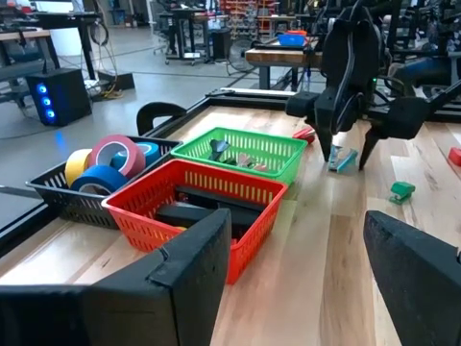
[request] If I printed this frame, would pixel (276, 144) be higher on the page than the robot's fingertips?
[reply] Yes
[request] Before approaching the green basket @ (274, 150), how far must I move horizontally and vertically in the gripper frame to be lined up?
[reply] Left 8 mm, then down 64 mm
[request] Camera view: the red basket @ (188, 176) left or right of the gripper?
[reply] Left
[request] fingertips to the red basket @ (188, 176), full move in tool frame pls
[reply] Left 112 mm, then down 75 mm, then forward 260 mm
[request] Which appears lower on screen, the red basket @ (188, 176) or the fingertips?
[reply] The fingertips
